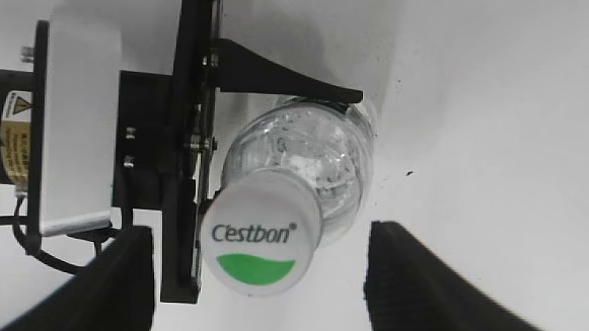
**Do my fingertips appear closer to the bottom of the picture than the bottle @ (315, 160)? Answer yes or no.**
Yes.

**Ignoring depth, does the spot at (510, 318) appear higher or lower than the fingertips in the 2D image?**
The spot at (510, 318) is lower in the 2D image.

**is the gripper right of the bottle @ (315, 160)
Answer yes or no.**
No.

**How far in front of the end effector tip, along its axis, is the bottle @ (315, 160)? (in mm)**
I'd say 62 millimeters.

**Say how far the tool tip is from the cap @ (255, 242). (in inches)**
Roughly 0.2 inches.

